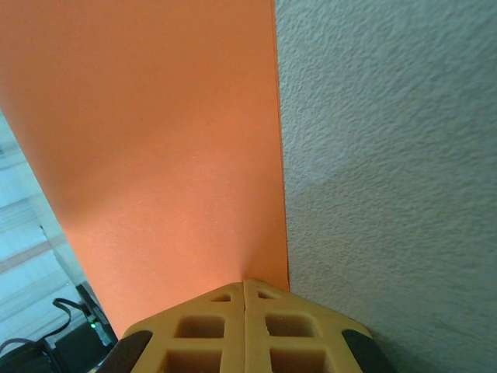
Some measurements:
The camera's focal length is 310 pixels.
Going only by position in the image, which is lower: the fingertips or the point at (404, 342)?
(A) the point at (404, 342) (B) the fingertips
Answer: A
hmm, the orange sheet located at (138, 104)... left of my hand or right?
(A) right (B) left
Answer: B
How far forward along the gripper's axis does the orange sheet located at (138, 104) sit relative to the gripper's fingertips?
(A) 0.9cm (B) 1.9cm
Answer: B
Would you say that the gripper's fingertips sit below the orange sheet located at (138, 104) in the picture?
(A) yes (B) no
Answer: A
